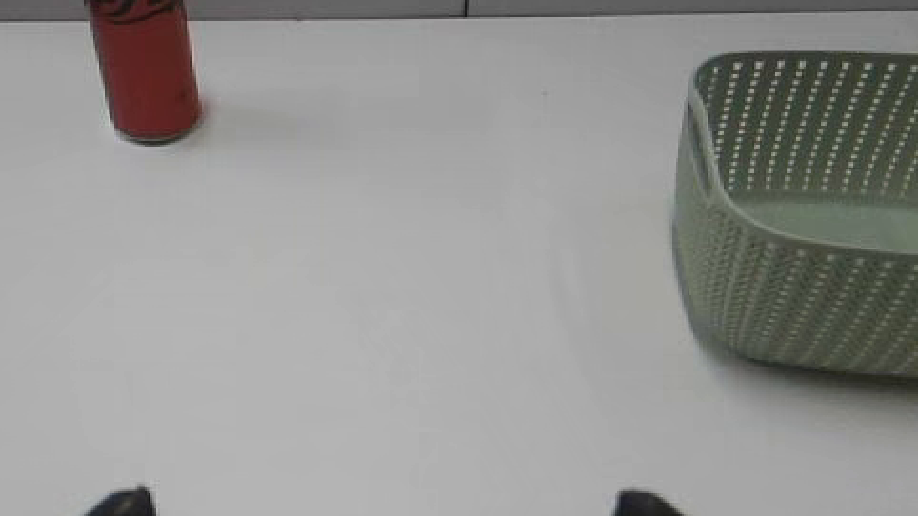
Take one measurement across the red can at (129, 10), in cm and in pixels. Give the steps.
True span ≈ 5.4 cm
Opposite edges: (89, 17), (182, 3)
Span in pixels = √((182 - 89)² + (17 - 3)²) = 94 px
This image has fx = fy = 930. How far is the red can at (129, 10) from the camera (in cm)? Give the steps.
Depth = focal length · true span / span in pixels = 930 · 5.4 / 94 = 53.4 cm
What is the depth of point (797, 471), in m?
0.430
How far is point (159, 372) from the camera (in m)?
0.470
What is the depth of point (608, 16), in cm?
72.3
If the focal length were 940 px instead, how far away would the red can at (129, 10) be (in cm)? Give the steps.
Depth = focal length · true span / span in pixels = 940 · 5.4 / 94 = 54.0 cm
